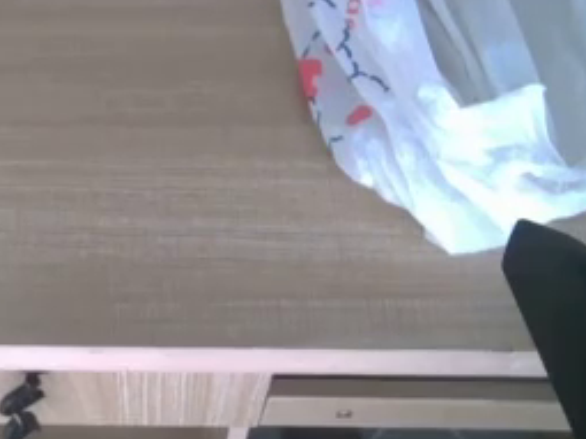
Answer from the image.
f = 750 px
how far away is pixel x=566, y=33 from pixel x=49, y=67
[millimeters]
340
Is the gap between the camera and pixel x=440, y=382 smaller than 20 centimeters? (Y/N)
N
